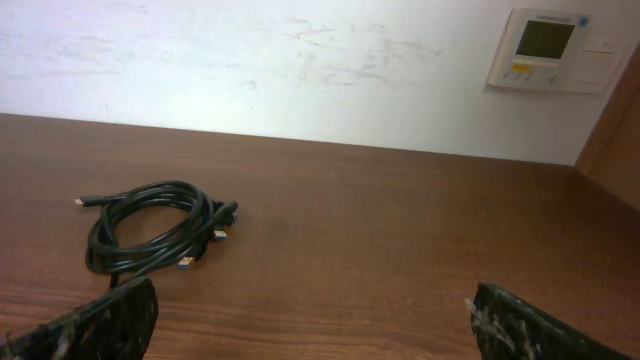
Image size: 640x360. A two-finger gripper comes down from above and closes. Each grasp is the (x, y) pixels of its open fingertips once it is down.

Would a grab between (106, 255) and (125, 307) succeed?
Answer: No

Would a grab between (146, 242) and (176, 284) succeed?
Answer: Yes

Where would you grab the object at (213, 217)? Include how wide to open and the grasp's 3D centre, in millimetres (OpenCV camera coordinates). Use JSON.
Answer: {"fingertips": [[70, 203], [134, 217]], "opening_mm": 84, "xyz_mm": [-249, 37, 373]}

